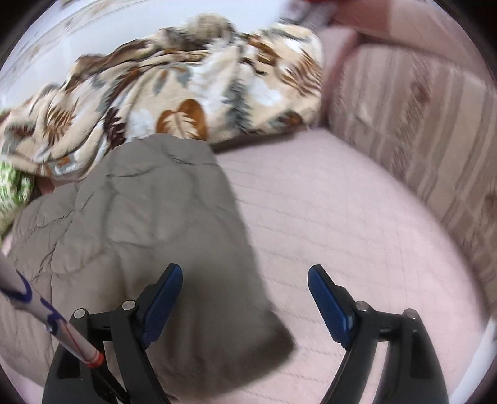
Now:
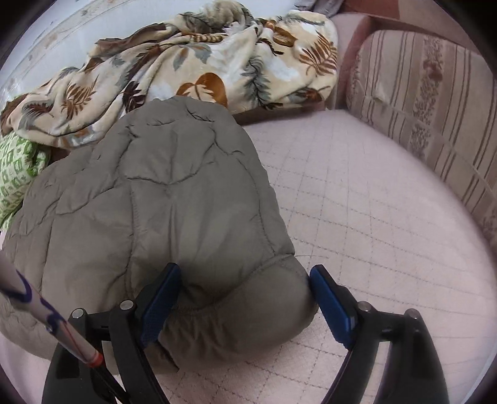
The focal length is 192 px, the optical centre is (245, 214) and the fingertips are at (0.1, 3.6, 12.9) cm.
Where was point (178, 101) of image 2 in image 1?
[158, 142]
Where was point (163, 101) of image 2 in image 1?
[143, 140]
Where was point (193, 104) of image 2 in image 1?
[173, 144]
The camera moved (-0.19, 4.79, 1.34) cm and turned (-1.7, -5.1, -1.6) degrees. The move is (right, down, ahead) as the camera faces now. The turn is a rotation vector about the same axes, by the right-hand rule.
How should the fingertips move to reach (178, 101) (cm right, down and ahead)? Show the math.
Match in image 1: (158, 142)
Lens distortion: too large to triangulate
Estimated depth ~ 21.0 cm
Right of the camera ~ -8.9 cm
Down from the camera ~ -15.0 cm
From the fingertips = (right, down, depth) - fingertips = (-8.9, -15.0, 21.0) - (0.1, 3.6, 12.9) = (-9.0, -18.6, 8.1) cm
Between the fingers? no
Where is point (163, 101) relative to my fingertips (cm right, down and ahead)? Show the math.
Match in image 1: (143, 140)
Lens distortion: too large to triangulate
Estimated depth ~ 20.7 cm
Right of the camera ~ -11.1 cm
Down from the camera ~ -15.3 cm
From the fingertips = (right, down, depth) - fingertips = (-11.1, -15.3, 20.7) - (0.1, 3.6, 12.9) = (-11.2, -18.9, 7.8) cm
Between the fingers? no
